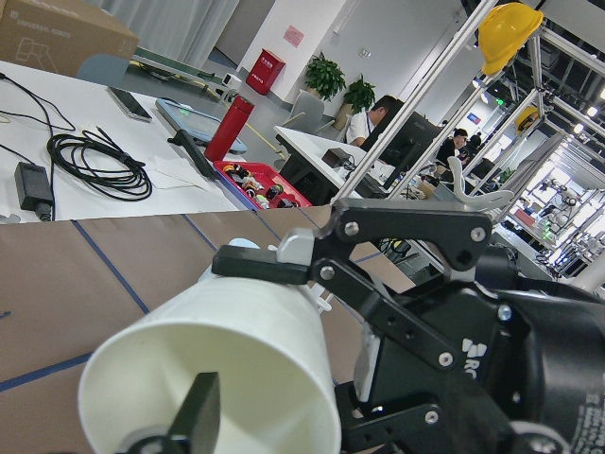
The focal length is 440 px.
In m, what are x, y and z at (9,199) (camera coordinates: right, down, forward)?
(-0.507, -0.051, 0.751)

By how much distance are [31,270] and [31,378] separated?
6.49 inches

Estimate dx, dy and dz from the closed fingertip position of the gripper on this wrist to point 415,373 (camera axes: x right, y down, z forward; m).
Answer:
(0.032, 0.001, 0.017)

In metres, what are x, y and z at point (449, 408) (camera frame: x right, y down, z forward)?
(0.049, 0.061, 0.148)

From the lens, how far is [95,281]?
619mm

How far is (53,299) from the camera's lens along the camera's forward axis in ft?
1.818

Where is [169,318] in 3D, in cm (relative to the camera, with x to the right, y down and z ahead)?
(-3.9, 2.6, 12.5)

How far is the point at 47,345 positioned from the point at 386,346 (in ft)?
1.537

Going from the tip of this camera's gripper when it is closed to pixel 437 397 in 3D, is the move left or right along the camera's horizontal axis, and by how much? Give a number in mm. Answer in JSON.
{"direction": "right", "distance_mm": 42}

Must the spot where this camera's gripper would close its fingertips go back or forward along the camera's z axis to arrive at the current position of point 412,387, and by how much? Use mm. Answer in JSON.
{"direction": "forward", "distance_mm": 19}

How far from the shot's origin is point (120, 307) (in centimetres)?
60.9

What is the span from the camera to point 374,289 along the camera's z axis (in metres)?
0.169

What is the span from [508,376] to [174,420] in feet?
0.419

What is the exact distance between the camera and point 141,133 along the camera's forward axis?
1262 mm

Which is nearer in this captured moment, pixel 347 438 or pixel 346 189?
pixel 347 438

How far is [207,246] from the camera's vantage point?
85.7 centimetres

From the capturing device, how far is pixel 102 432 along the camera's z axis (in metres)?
0.147

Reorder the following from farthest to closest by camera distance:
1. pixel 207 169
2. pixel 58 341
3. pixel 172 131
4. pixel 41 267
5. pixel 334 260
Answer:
pixel 172 131 > pixel 207 169 > pixel 41 267 > pixel 58 341 > pixel 334 260

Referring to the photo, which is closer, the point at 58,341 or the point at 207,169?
the point at 58,341

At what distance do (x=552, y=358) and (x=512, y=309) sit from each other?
0.94 inches

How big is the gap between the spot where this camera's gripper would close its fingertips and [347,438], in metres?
0.033

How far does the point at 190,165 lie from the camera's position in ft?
4.201

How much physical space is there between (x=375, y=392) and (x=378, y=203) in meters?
0.078

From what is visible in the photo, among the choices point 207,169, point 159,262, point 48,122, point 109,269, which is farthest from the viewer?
point 207,169

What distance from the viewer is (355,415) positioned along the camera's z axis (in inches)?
7.24

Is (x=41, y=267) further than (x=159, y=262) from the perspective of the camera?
No
